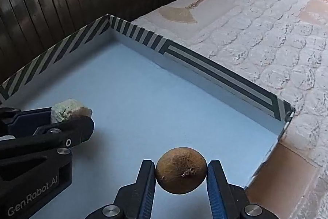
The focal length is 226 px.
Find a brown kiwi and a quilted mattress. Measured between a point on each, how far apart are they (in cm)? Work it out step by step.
Brown kiwi: at (181, 170), depth ≈ 10.9 cm
Quilted mattress: at (303, 56), depth ≈ 24.0 cm
Offset across the image ≈ 18.1 cm
Depth offset = 24.0 - 10.9 = 13.1 cm
Total distance = √(offset across the image² + depth offset²) = √(18.1² + 13.1²) = 22.3 cm
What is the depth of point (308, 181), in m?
0.147
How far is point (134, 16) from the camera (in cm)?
43.8
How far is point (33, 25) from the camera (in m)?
0.279
